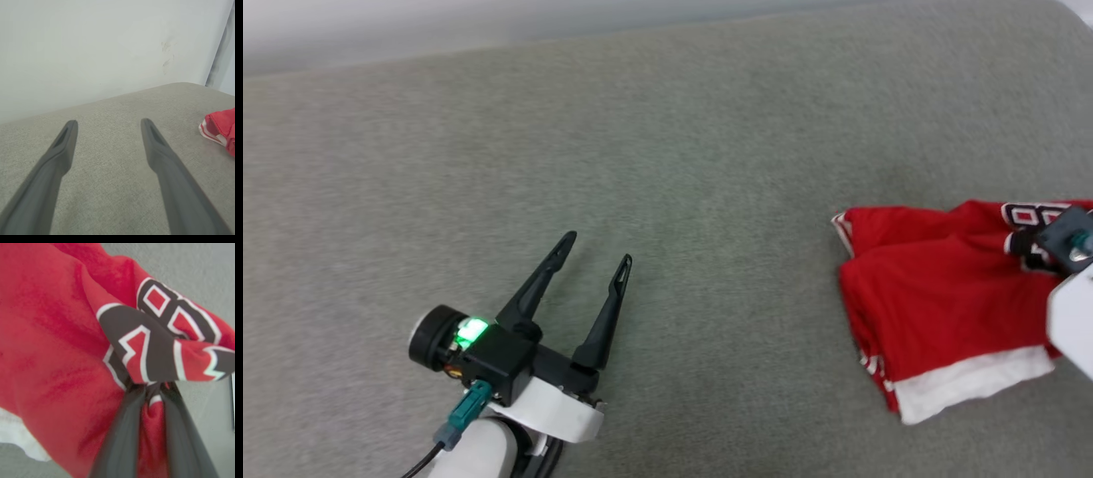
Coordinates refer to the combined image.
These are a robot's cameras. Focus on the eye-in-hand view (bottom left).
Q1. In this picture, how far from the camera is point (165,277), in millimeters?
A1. approximately 180 mm

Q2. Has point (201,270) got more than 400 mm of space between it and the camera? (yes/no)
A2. no

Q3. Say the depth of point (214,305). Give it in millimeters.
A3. approximately 223 mm

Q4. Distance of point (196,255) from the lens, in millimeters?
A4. approximately 194 mm

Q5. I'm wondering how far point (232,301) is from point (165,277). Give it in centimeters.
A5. approximately 15.5 cm

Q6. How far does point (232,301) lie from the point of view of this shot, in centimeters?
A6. approximately 24.3 cm

